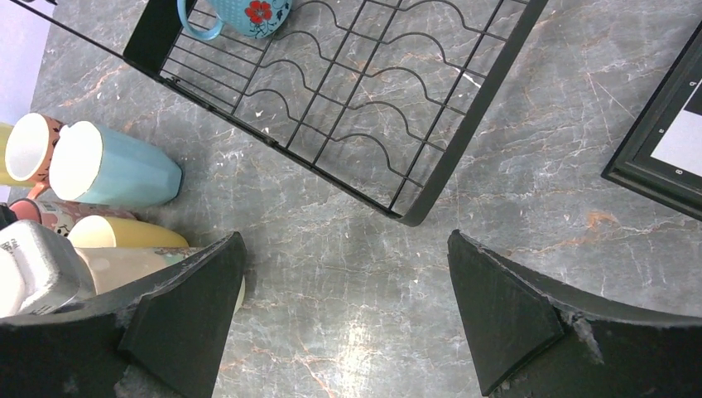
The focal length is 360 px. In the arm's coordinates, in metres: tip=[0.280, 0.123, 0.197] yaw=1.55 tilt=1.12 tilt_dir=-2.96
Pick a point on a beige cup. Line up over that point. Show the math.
Beige cup: pixel (98, 231)
Spot straight below the gripper: (429, 256)
Gap right in the image ≈ -0.304 m
Gap up in the image ≈ 0.024 m
Image right, in the arm's axes = (cos(yaw), sin(yaw)) = (cos(1.55), sin(1.55)) = (0.021, 1.000)
Image up, in the arm's axes = (-sin(yaw), cos(yaw)) = (-1.000, 0.021)
Move = gap right * image right + gap up * image up = -0.304 * (0.021, 1.000) + 0.024 * (-1.000, 0.021) = (-0.030, -0.303) m
New position = tip + move = (0.280, 0.123) + (-0.030, -0.303) = (0.250, -0.180) m
Distance to move = sqrt((-0.030)^2 + (-0.303)^2) = 0.304 m
Lined up before moving (within 0.02 m)? 0.304 >= 0.02, so no
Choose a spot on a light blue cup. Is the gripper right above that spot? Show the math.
Light blue cup: pixel (110, 169)
Spot straight below the gripper: (429, 256)
Gap right in the image ≈ -0.293 m
Gap up in the image ≈ 0.085 m
Image right, in the arm's axes = (cos(yaw), sin(yaw)) = (cos(1.55), sin(1.55)) = (0.021, 1.000)
Image up, in the arm's axes = (-sin(yaw), cos(yaw)) = (-1.000, 0.021)
Move = gap right * image right + gap up * image up = -0.293 * (0.021, 1.000) + 0.085 * (-1.000, 0.021) = (-0.091, -0.291) m
New position = tip + move = (0.280, 0.123) + (-0.091, -0.291) = (0.189, -0.168) m
Distance to move = sqrt((-0.091)^2 + (-0.291)^2) = 0.305 m
Lined up (within 0.02 m)? 0.305 >= 0.02, so no
